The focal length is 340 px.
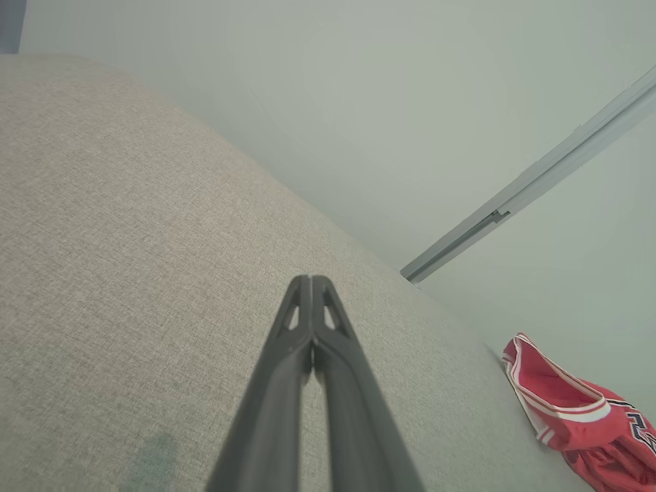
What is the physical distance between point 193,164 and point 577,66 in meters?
0.64

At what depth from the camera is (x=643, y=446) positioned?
414 millimetres

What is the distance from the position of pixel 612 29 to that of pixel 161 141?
69.2 centimetres

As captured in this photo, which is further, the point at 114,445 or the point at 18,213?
the point at 18,213

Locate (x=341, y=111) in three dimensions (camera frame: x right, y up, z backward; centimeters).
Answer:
(2.5, 25.2, -63.2)

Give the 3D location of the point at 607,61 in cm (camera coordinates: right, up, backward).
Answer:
(46.3, 30.6, -54.6)

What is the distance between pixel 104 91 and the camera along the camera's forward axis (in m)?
0.32

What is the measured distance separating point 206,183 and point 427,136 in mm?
468

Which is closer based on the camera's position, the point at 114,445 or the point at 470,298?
the point at 114,445

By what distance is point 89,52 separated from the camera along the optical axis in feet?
2.01

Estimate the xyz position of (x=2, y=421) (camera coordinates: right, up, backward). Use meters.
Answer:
(-0.134, -0.073, -0.130)

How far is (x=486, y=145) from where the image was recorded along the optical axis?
64.1 centimetres

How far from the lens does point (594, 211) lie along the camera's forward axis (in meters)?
0.69

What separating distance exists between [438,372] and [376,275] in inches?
5.04

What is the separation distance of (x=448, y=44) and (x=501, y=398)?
21.32 inches

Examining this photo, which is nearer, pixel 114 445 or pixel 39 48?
pixel 114 445

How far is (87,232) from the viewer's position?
205mm

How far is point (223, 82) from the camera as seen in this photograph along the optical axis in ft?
2.04

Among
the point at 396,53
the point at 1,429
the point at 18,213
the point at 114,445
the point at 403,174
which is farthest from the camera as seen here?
the point at 403,174

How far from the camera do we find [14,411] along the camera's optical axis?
0.439 feet

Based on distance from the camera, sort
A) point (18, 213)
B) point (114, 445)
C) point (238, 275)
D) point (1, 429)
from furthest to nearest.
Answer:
1. point (238, 275)
2. point (18, 213)
3. point (114, 445)
4. point (1, 429)

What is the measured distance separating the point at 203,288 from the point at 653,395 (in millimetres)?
1292

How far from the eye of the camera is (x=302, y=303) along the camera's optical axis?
0.295 feet
